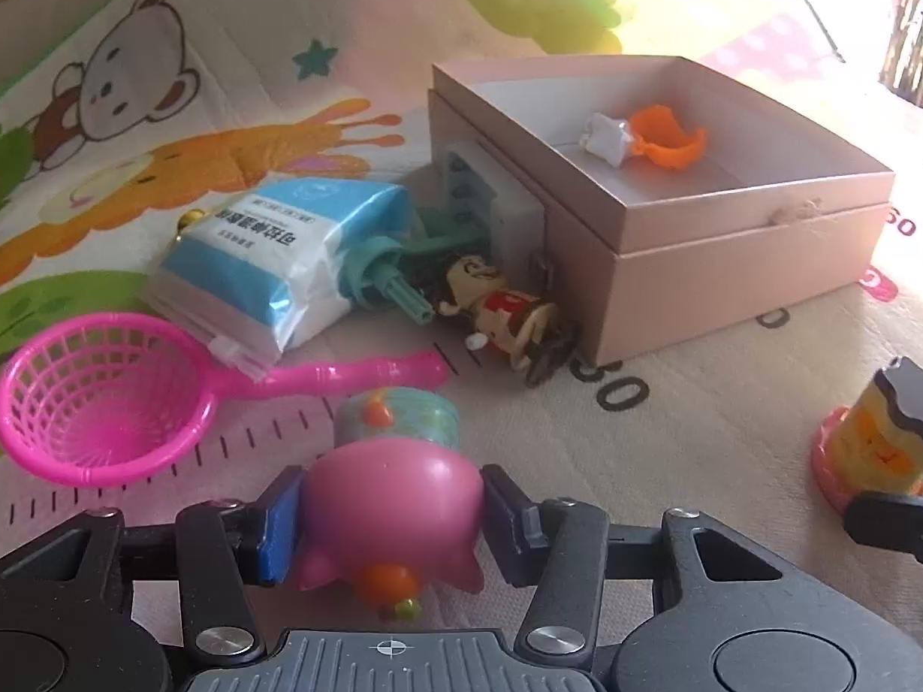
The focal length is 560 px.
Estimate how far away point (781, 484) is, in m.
0.16
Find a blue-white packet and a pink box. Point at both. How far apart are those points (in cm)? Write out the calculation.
Blue-white packet: pixel (251, 281), depth ≈ 19.3 cm
Pink box: pixel (777, 219), depth ≈ 18.6 cm
Gap in the image plane ≈ 21.0 cm
Depth gap = 19.3 - 18.6 = 0.7 cm
Straight-line distance = sqrt(gap in the image plane^2 + depth gap^2) = sqrt(21.0^2 + 0.7^2) = 21.0 cm
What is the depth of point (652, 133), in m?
0.33
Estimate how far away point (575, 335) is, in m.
0.20
